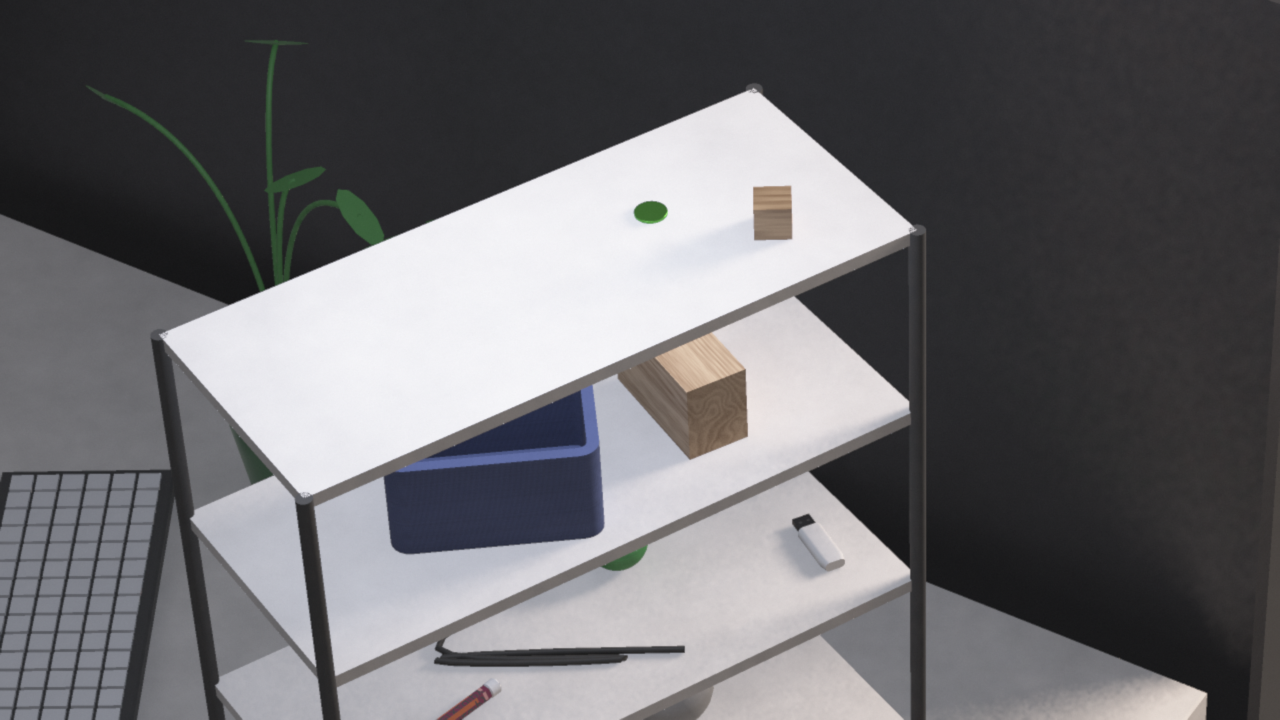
The depth of the block at x=772, y=212 is 2.42 metres.
Straight-line distance, the block at x=772, y=212 to the coin at x=650, y=212: 0.08 metres.
Measured from the camera, the coin at x=650, y=212 is 2.45 metres away.
The photo places the plug at x=818, y=543 at a depth of 2.62 metres.
Between the spot at x=178, y=391 and the spot at x=413, y=302, the lens is nearest to the spot at x=413, y=302.
The actual distance between the plug at x=818, y=543 and the spot at x=178, y=391 is close to 0.76 metres.
The vector from the spot at x=78, y=494 to the spot at x=582, y=470 has a length of 0.79 metres.
